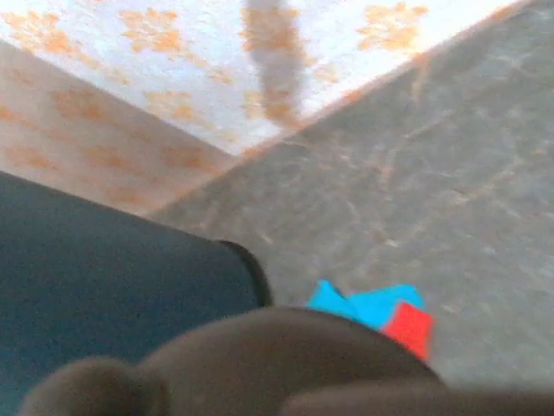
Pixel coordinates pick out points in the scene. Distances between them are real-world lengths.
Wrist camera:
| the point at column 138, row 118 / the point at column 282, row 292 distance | 23.1 cm |
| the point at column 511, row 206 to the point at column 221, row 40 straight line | 25.4 cm |
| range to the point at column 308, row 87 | 44.9 cm |
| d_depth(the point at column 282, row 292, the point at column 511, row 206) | 12.9 cm |
